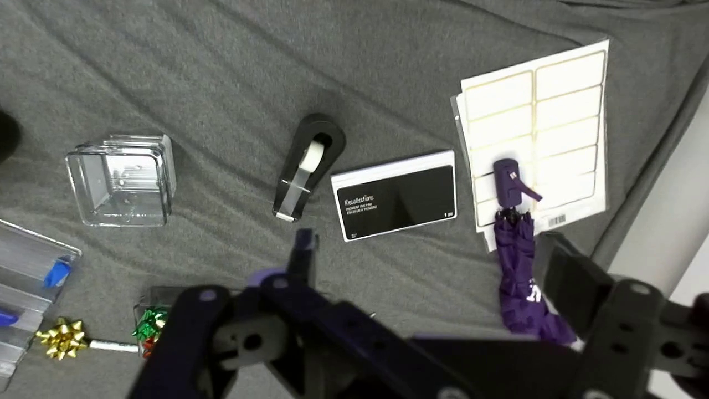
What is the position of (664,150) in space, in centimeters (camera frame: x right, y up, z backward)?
(51.8, 8.5, -68.0)

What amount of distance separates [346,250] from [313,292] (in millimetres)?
607

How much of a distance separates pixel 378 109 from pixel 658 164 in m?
0.496

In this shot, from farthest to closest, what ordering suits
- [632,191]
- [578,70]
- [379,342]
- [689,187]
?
[632,191]
[689,187]
[578,70]
[379,342]

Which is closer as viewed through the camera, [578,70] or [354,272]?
[578,70]

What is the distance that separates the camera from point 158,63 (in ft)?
1.727

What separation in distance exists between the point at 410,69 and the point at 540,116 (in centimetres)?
22.5

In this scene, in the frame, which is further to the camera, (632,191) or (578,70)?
(632,191)

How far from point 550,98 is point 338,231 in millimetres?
395

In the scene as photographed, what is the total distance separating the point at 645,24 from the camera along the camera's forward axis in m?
0.580

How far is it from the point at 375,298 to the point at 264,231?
25.5 cm

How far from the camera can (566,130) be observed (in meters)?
0.650

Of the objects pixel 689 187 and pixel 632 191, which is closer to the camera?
pixel 689 187

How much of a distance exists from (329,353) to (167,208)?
1.680 feet

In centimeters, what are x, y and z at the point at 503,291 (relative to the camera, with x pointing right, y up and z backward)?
(27.3, -16.5, -74.6)

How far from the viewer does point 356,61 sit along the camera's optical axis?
0.558m

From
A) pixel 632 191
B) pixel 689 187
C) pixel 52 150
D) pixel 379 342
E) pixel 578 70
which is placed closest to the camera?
pixel 379 342

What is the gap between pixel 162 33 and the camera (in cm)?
51.0

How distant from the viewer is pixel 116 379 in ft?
2.590

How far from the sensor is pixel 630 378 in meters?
0.074

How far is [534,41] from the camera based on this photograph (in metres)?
0.576

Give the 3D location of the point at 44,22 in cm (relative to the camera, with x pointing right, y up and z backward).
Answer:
(-37.3, 21.5, -48.9)

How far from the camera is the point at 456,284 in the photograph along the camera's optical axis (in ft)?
2.569
